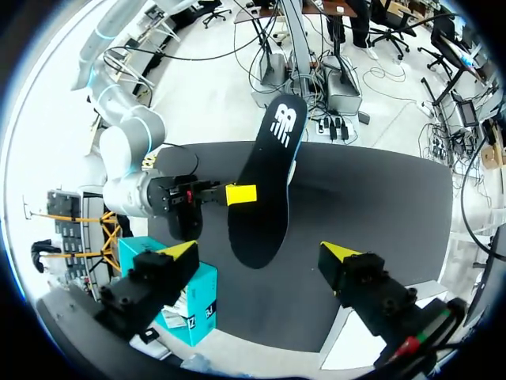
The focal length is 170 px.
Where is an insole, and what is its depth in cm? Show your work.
Position in the image: (257, 223)
Opposite edges: (240, 175), (287, 184)
Size in the image = √((287 - 240)² + (184 - 175)²) = 48 px
Actual size ≈ 6.6 cm
Depth = focal length × actual size / size in the image = 170 × 6.6 / 48 = 23.4 cm
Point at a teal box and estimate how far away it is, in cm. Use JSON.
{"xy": [201, 288], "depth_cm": 39.5}
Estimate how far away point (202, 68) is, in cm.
182.1
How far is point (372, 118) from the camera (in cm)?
103.9
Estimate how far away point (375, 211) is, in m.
0.36
